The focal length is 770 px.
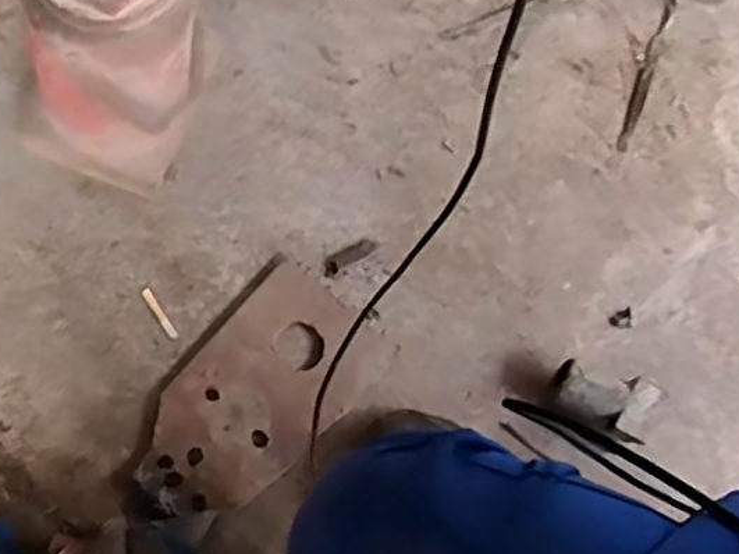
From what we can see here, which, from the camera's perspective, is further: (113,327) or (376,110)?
(376,110)

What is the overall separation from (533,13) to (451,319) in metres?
0.369

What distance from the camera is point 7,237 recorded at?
0.688m

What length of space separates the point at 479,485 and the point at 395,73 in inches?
23.90

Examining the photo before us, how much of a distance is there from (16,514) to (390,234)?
0.446 m

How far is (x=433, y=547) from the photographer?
1.020ft

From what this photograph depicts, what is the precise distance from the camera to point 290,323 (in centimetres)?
72.9

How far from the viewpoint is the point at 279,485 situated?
67.8 centimetres

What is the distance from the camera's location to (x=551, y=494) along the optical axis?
0.361 metres

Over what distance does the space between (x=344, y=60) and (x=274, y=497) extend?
1.517 feet

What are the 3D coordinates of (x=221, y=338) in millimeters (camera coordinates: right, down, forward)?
(-138, 58, 707)

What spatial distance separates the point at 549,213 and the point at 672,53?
0.240 m

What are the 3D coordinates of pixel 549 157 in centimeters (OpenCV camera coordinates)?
(16.7, -11.7, 87.8)

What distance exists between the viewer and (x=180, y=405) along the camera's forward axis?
2.208ft

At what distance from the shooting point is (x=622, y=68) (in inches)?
36.84

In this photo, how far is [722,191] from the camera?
91.1cm

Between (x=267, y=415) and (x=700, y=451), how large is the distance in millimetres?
397

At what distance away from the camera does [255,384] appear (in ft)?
2.283

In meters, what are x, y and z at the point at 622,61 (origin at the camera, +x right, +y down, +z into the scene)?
(0.247, -0.221, 0.938)

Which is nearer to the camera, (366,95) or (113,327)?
(113,327)
